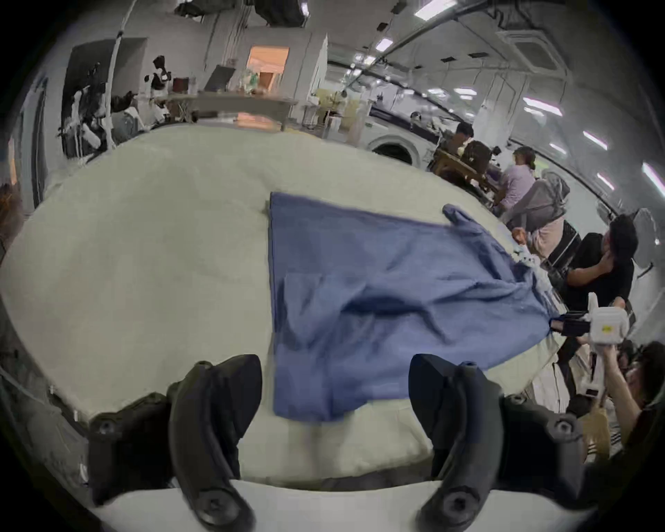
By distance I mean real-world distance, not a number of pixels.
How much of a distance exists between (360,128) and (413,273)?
1337mm

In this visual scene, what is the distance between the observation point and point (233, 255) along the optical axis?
0.19 m

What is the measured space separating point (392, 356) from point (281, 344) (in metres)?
0.10

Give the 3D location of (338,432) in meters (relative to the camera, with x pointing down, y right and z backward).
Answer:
(0.120, 0.004, -0.110)

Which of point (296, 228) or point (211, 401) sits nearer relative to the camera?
point (211, 401)

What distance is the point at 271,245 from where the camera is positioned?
217 mm

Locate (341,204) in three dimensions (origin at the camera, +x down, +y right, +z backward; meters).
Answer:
(-0.109, 0.016, -0.336)

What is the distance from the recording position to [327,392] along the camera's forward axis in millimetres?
127

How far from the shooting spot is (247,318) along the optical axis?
0.15m

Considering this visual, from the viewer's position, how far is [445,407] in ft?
0.20

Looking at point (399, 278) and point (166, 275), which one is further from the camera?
point (399, 278)

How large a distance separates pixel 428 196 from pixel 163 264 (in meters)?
0.70

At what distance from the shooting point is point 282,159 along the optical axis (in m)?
0.44

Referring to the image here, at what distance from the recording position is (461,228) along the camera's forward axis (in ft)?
1.30

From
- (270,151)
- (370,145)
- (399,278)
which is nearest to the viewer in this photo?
(399,278)

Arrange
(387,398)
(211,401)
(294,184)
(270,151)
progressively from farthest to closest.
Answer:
(270,151)
(294,184)
(387,398)
(211,401)

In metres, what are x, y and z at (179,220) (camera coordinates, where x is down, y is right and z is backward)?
(-0.059, -0.196, -0.199)

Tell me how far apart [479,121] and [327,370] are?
24.959 ft

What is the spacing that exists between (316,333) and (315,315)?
1.6 cm

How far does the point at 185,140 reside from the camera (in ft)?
1.43

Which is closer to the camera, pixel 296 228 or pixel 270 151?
pixel 296 228

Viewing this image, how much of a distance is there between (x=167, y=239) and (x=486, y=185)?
201.7cm

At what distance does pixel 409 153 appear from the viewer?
48.78 inches
